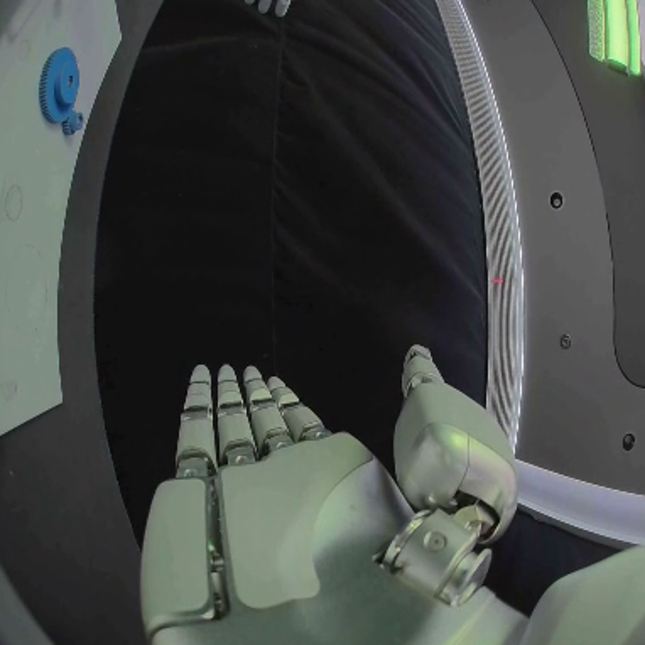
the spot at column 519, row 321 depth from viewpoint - 106.4 centimetres
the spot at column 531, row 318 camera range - 101.6 centimetres
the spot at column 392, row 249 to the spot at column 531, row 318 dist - 103.7 centimetres
